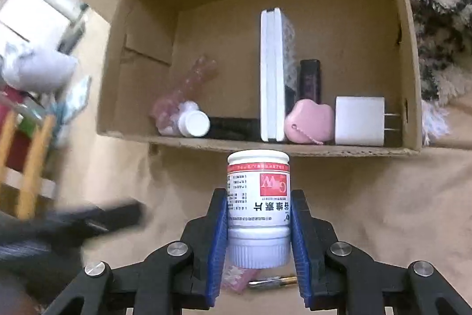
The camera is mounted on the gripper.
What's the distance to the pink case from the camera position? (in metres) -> 0.23
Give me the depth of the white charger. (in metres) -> 0.22
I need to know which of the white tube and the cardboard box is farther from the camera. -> white tube
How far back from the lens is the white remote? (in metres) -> 0.23
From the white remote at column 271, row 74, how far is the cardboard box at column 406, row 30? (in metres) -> 0.12
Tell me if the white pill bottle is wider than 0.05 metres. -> Nope.
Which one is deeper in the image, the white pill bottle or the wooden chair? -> wooden chair
